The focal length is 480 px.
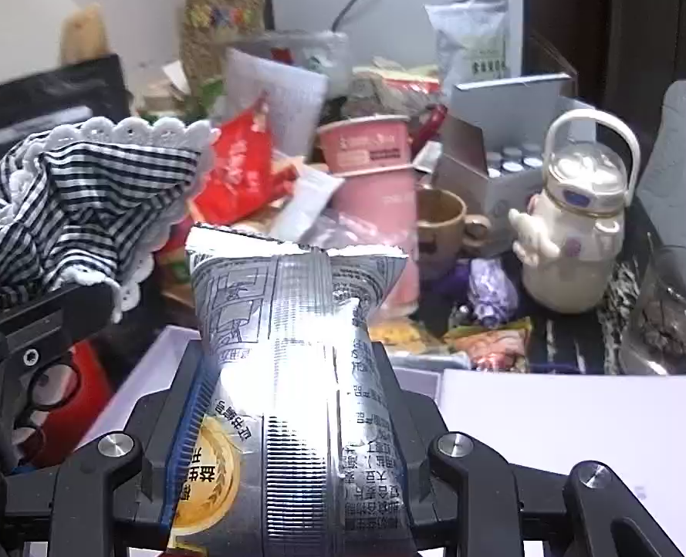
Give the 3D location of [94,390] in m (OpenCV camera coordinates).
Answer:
(-0.178, 0.087, 0.308)

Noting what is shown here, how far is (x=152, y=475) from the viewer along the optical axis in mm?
72

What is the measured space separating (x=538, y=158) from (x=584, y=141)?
0.506 feet

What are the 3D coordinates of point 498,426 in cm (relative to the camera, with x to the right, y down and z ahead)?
(10.0, 9.5, 28.2)

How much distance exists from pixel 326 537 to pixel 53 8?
574 millimetres

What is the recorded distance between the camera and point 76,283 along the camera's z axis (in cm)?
13.1

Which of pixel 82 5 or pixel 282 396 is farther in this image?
pixel 82 5

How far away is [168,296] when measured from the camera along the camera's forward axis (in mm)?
384

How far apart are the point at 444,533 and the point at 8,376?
10.5cm

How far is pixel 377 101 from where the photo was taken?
0.622 m

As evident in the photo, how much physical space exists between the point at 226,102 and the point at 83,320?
1.474 ft

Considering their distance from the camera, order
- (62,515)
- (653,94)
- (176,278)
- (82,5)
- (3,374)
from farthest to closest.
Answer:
1. (653,94)
2. (82,5)
3. (176,278)
4. (3,374)
5. (62,515)

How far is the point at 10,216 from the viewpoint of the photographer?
0.375 ft

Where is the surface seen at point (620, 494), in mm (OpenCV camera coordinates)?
(50, 39, 67)

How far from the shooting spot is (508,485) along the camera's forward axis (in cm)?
7.1

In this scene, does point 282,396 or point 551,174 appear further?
point 551,174

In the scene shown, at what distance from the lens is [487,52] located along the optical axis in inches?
21.08

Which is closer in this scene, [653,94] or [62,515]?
[62,515]

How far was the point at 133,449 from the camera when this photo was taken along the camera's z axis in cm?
7.5

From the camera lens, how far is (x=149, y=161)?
0.144 metres

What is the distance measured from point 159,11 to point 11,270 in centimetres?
69.4

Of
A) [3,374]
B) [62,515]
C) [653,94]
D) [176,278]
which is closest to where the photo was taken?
[62,515]

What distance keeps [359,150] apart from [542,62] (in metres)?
0.702
